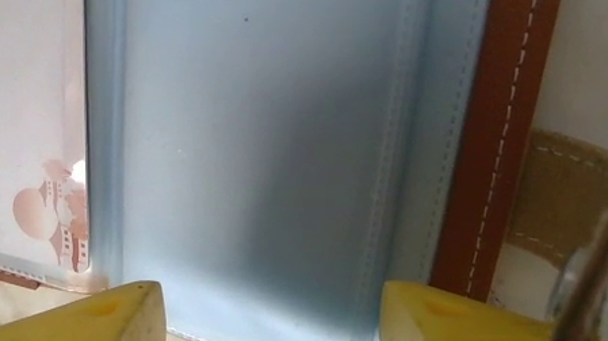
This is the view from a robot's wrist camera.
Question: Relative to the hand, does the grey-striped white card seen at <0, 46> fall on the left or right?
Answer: left

